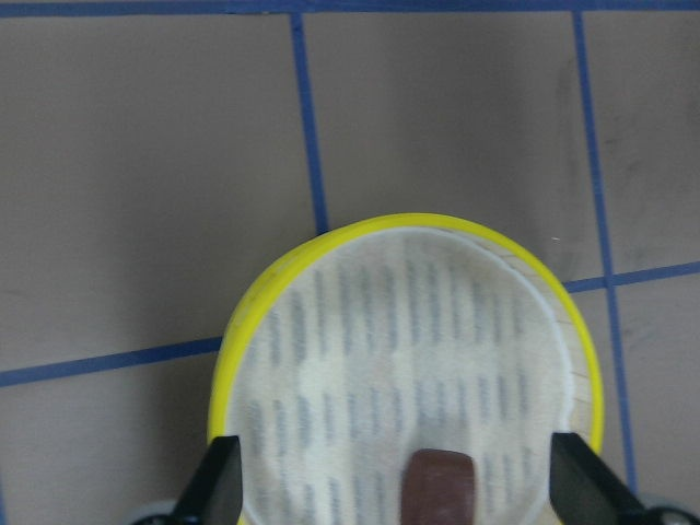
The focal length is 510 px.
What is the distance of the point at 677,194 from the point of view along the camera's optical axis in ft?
1.492

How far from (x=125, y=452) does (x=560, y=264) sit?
365mm

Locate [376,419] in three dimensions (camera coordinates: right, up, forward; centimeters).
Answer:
(1.3, -9.3, 29.9)

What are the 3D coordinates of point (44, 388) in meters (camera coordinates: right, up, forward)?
(-0.209, -0.086, 0.339)

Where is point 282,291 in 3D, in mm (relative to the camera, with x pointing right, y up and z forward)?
(-39, -16, 275)

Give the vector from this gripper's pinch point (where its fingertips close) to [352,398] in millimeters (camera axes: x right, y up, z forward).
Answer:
(-13, -22, 135)

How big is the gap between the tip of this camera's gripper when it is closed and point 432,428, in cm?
15.6

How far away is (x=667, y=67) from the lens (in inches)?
17.85

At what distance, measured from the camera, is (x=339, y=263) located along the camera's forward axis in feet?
0.935

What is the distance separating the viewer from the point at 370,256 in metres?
0.292

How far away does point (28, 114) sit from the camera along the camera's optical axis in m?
0.336

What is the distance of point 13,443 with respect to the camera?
334mm

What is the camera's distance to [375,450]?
298mm

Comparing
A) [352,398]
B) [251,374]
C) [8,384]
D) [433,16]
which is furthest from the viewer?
[433,16]

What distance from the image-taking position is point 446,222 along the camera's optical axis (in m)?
0.290

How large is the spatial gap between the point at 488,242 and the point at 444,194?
113 mm

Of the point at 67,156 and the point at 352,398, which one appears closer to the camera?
the point at 352,398

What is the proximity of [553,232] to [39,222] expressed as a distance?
388mm

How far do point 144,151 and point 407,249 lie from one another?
7.80 inches

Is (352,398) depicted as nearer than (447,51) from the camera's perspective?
Yes

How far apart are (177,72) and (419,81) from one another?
0.594 feet

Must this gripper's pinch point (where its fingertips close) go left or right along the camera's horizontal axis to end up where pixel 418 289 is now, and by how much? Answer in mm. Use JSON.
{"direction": "right", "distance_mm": 26}

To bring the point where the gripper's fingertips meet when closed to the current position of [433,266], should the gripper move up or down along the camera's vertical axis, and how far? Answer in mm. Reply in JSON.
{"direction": "up", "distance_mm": 56}

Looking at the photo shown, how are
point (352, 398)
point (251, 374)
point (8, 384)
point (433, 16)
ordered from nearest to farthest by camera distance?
point (251, 374), point (352, 398), point (8, 384), point (433, 16)

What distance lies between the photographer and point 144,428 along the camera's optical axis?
35.3 cm

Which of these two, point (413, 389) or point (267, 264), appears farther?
point (267, 264)

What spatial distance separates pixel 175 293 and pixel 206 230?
5.0 centimetres
